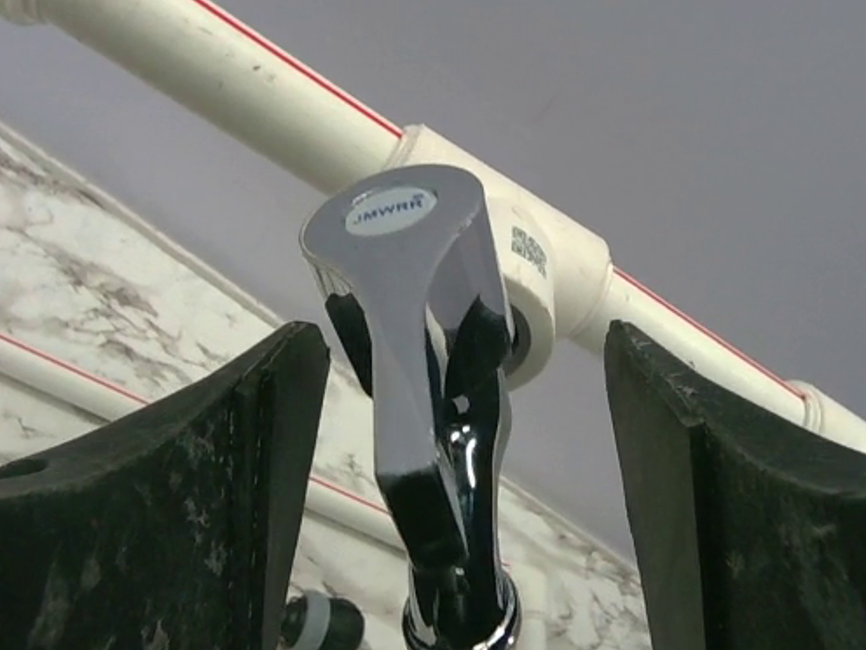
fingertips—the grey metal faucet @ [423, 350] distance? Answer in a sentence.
The straight-line distance between the gripper tips and the grey metal faucet @ [423, 350] is 6.6 centimeters.

